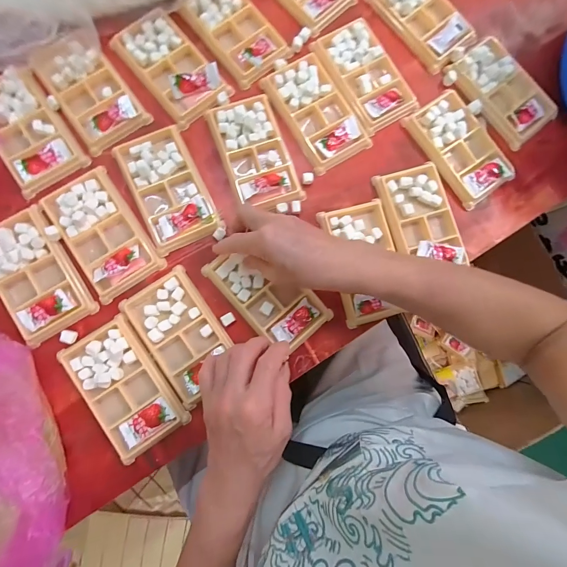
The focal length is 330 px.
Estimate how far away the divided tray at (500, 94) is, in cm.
40.9
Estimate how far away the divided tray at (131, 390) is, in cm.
34.3
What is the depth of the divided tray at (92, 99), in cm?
38.1
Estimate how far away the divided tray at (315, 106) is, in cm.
39.7
